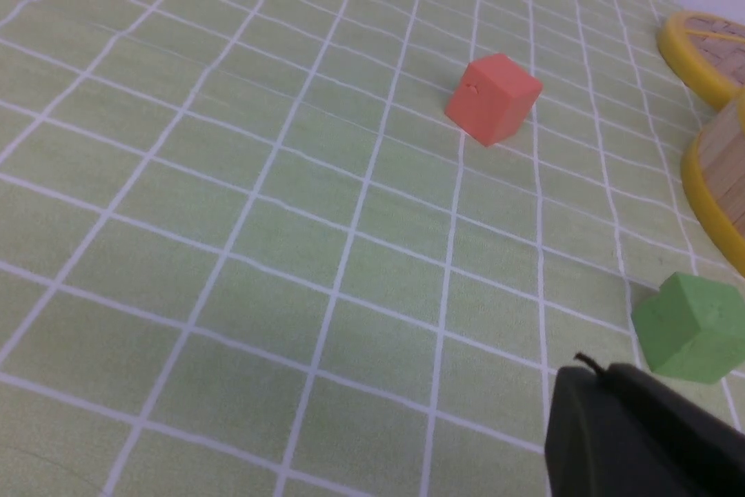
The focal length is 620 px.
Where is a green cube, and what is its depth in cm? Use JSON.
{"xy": [695, 328], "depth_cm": 27.3}
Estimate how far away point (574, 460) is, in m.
0.10
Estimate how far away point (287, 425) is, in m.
0.21
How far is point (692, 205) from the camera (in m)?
0.41
